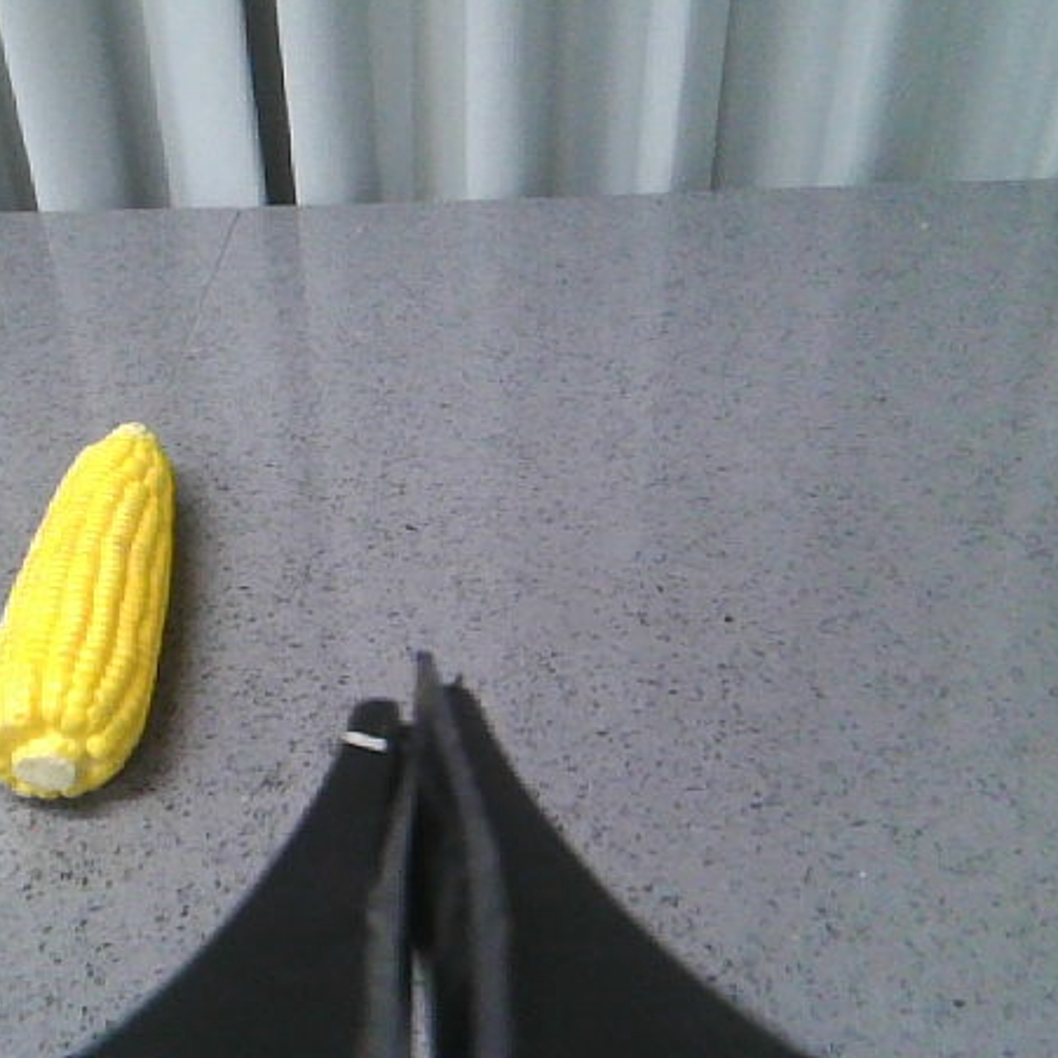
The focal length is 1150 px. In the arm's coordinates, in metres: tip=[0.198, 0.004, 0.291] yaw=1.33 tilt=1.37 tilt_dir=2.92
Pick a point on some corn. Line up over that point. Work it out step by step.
Corn: at (83, 615)
Going straight down, the gripper lands: below the image
Error right in the image ≈ -0.111 m
Error up in the image ≈ 0.193 m
Image right, in the arm's axes = (cos(yaw), sin(yaw)) = (cos(1.33), sin(1.33)) = (0.238, 0.971)
Image up, in the arm's axes = (-sin(yaw), cos(yaw)) = (-0.971, 0.238)
Move = error right · image right + error up · image up = -0.111 · (0.238, 0.971) + 0.193 · (-0.971, 0.238) = (-0.214, -0.062) m
Target = tip + move = (0.198, 0.004) + (-0.214, -0.062) = (-0.016, -0.058) m
Length of the move = √((-0.214)² + (-0.062)²) = 0.223 m
Lined up already (within 0.02 m)? 0.223 ≥ 0.02, so no
